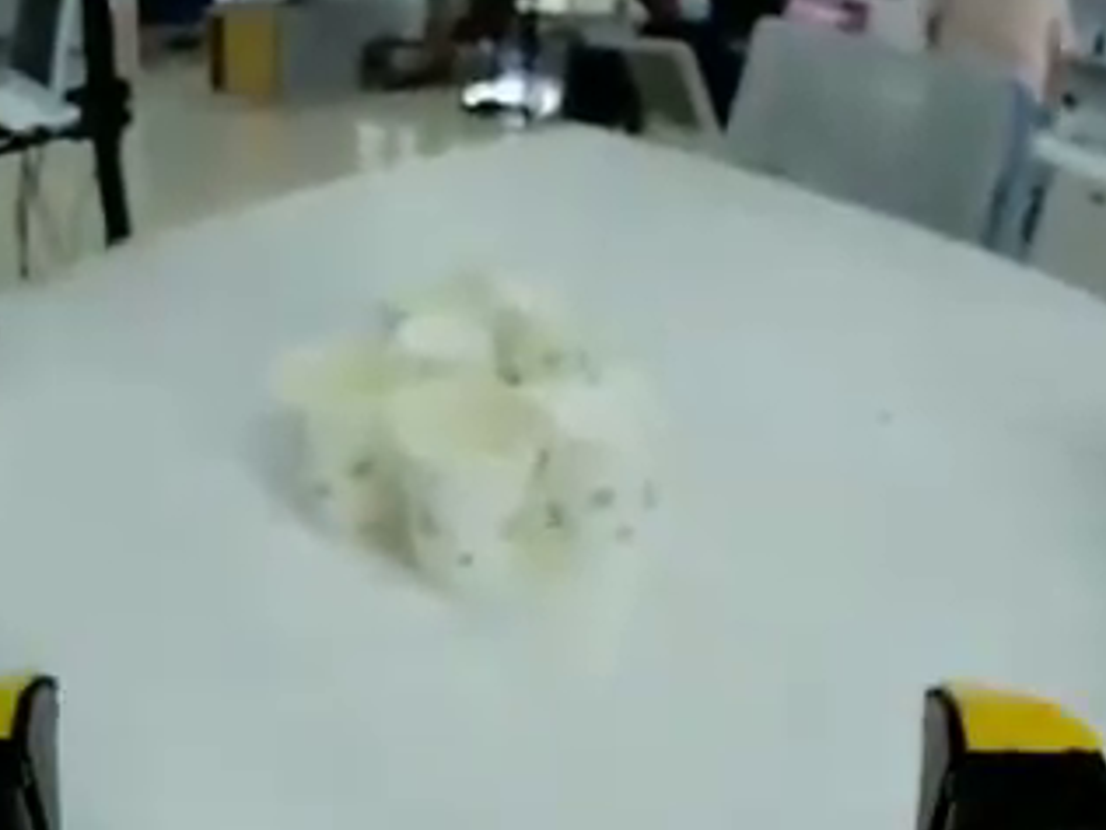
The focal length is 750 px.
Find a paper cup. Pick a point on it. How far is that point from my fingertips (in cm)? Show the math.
Where the fingertips would meet: pixel (542, 669), depth ≈ 12.8 cm
Paper cup: pixel (470, 439), depth ≈ 32.1 cm
Ahead = object depth - fingertip depth = 32.1 - 12.8 = 19.3 cm
Right of the fingertips ≈ -1.6 cm
Down from the fingertips ≈ -2.4 cm
Distance = √(ahead² + right² + down²) = √(19.3² + (-1.6)² + (-2.4)²) = 19.5 cm
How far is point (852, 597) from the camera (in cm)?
34.7
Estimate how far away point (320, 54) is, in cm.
502.5
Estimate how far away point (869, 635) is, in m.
0.322
